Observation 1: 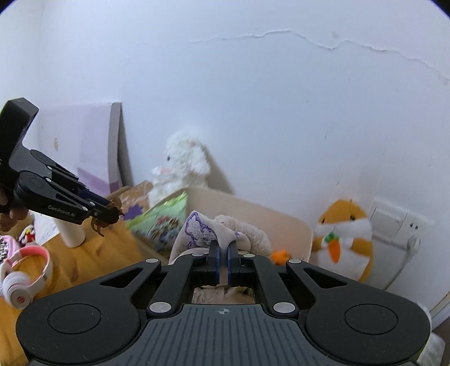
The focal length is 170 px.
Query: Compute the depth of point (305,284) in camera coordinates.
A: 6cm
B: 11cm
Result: A: 6cm
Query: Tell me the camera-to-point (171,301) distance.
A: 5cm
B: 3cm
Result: A: 5cm
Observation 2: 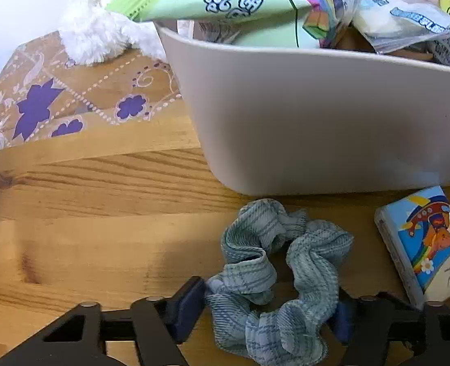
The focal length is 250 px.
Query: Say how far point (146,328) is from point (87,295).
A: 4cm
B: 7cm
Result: B: 7cm
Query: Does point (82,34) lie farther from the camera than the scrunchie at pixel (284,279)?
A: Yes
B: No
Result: A: Yes
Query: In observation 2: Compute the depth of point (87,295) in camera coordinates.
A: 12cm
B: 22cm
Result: A: 12cm
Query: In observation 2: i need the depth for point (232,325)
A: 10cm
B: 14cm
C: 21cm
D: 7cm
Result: A: 10cm
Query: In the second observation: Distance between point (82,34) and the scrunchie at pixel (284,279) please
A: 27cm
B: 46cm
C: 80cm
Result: A: 27cm
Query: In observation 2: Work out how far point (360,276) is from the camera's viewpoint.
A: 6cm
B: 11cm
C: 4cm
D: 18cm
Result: B: 11cm
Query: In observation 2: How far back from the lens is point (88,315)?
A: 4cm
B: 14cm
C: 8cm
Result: C: 8cm
